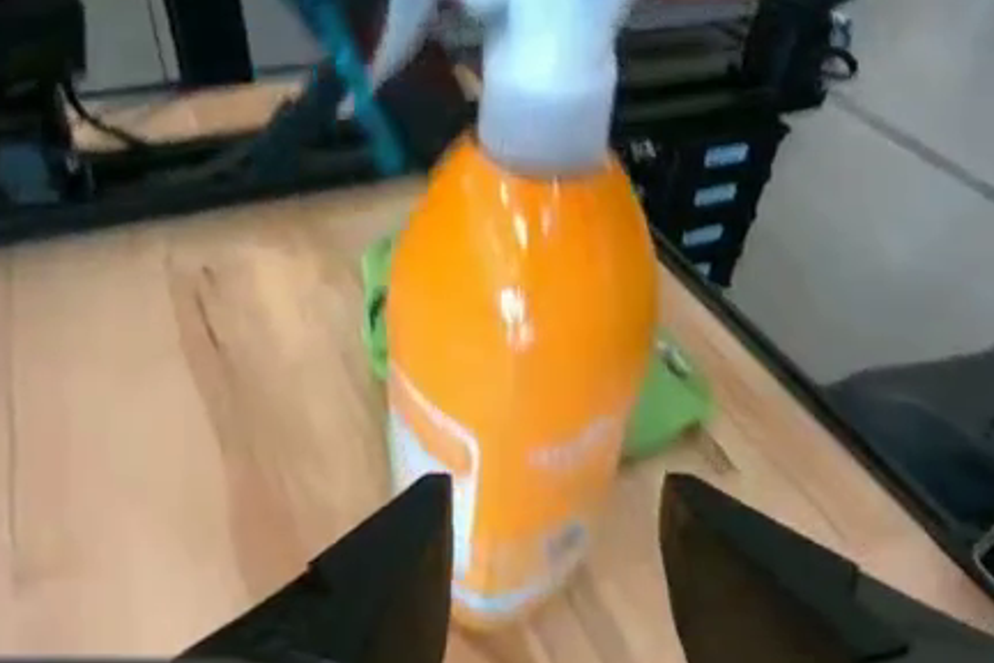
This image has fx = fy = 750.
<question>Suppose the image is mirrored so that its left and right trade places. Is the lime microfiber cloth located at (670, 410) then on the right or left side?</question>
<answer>left</answer>
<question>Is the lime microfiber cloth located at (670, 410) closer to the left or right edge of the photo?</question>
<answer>right</answer>
